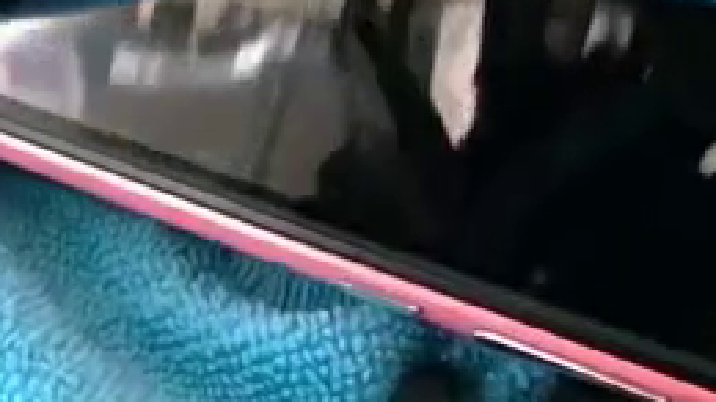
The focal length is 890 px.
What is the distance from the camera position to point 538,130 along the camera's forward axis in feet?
0.359

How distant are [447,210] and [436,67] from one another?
0.076 ft

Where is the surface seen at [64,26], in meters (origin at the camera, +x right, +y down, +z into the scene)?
(-0.037, -0.022, 0.118)

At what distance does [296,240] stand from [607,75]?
0.047 metres

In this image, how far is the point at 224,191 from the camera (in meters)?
0.104

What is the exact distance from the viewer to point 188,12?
121mm

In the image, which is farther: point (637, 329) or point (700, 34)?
point (700, 34)

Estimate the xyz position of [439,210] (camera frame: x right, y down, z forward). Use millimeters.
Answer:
(9, 1, 102)

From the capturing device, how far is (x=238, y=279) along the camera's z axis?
10.7 centimetres

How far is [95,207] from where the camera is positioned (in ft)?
0.370

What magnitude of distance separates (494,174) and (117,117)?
1.79 inches

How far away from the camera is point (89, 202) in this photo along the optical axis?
113 millimetres

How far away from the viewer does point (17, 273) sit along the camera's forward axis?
0.103m

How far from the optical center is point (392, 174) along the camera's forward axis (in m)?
0.105

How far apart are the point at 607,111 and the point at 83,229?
0.066 m

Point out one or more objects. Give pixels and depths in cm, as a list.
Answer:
- black pink-edged phone [447,169]: 10.6 cm
